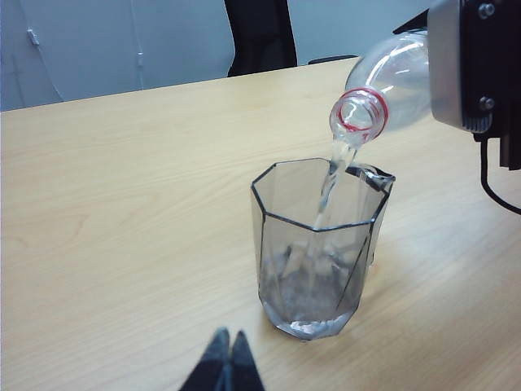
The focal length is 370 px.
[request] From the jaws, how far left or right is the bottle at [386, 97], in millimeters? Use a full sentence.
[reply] I need to move sideways to line up with the bottle at [386, 97], and the move is 81 mm right.
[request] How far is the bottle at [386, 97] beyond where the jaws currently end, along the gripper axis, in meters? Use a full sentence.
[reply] The forward offset of the bottle at [386, 97] from the gripper's fingertips along the gripper's axis is 0.165 m.
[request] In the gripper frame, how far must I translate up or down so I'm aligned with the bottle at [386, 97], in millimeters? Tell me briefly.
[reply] Move the gripper 22 mm up.
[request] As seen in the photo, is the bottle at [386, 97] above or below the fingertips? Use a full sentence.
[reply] The bottle at [386, 97] appears above the fingertips in the photo.
